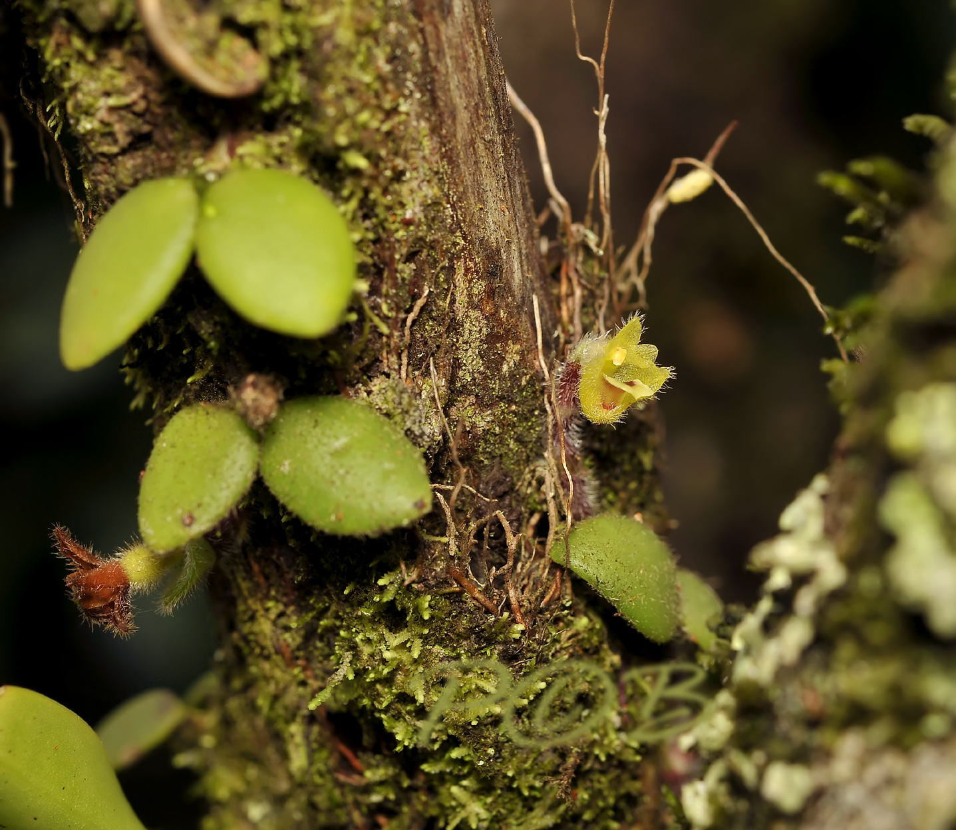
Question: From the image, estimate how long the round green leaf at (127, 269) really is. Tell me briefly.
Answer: 1 cm end to end.

